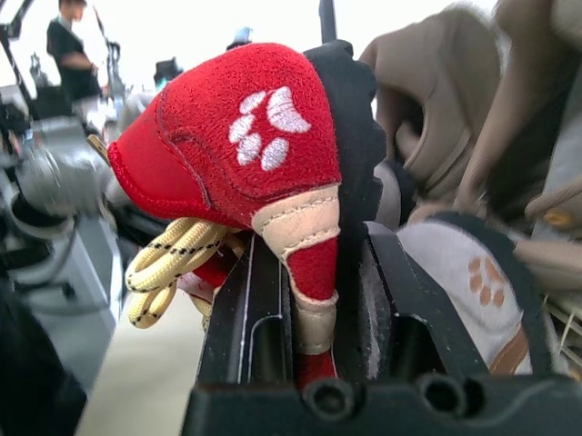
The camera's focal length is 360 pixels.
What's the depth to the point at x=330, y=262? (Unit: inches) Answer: 2.8 in or so.
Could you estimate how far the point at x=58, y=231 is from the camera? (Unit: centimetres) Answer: 32.5 cm or so.
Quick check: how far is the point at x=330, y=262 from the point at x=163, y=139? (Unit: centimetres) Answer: About 4.4 cm.
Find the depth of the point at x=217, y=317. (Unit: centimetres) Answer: That's 6.4 cm.
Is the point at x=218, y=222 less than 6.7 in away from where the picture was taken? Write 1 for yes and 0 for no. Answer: 1
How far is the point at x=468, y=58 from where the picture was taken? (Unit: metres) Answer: The point at x=468, y=58 sits about 0.196 m away.
